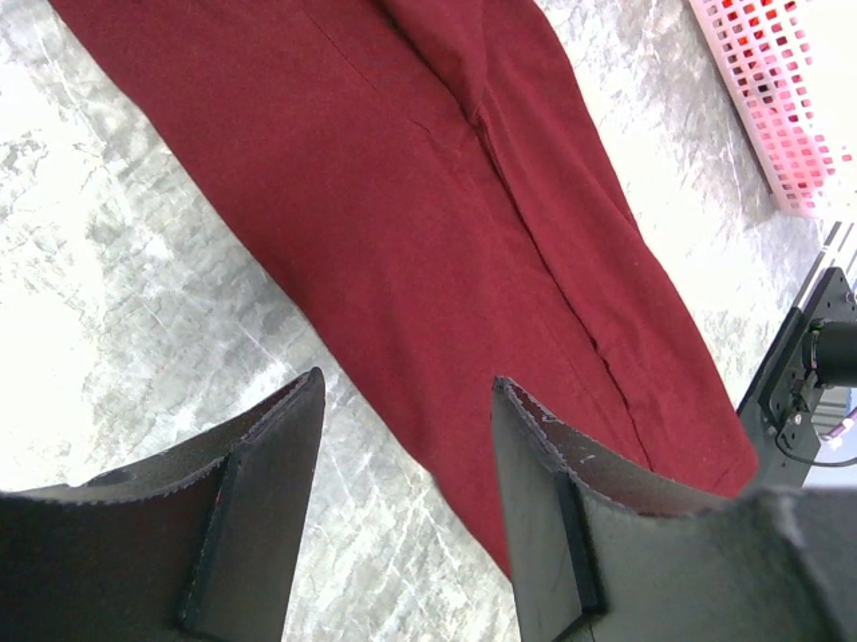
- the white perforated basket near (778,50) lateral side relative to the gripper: right
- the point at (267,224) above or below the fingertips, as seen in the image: above
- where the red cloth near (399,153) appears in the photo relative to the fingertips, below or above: above
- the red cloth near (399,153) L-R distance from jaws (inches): left: 0.4
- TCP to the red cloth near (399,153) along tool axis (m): 0.172
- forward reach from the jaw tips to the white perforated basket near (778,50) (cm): 32.9
